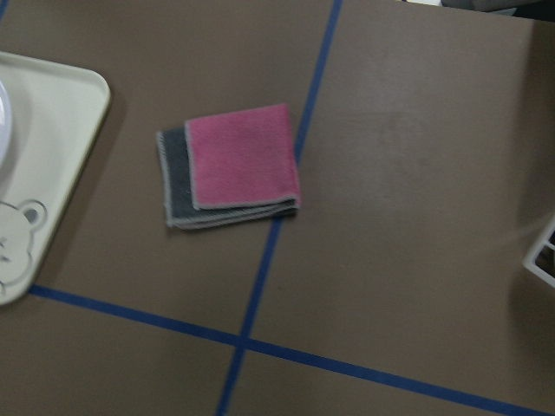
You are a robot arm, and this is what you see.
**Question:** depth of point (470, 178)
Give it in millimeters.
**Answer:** 402 mm

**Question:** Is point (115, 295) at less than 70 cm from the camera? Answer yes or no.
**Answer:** Yes

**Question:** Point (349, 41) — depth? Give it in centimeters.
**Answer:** 43.3 cm

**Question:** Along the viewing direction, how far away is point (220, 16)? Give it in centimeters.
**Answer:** 43.9 cm

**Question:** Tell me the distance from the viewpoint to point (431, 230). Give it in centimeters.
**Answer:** 39.2 cm

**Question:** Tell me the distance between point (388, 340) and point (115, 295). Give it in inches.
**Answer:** 10.2 in

